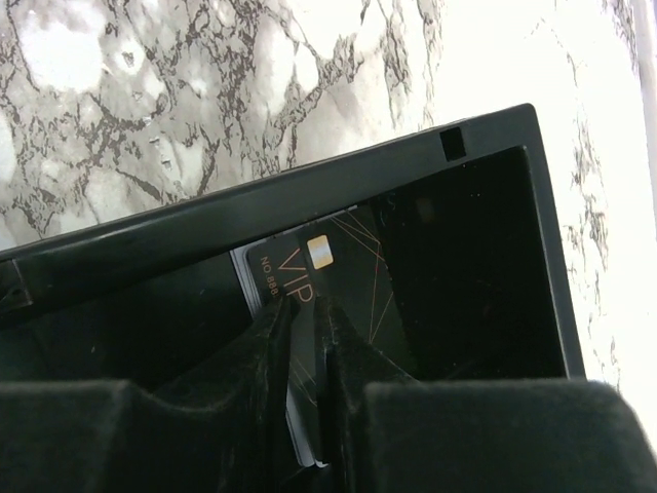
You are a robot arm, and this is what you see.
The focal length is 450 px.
depth from camera for the spot at pixel (192,323)
Tell me briefly.
Answer:
Depth: 14.6 cm.
i need the depth for the spot at pixel (107,35)
Answer in a sentence.
Answer:
The spot at pixel (107,35) sits about 13.5 cm away.
Tell me which of the spot at pixel (153,107) and the spot at pixel (593,118) is more distant from the lens. Answer in a sentence.
Answer:
The spot at pixel (593,118) is deeper.
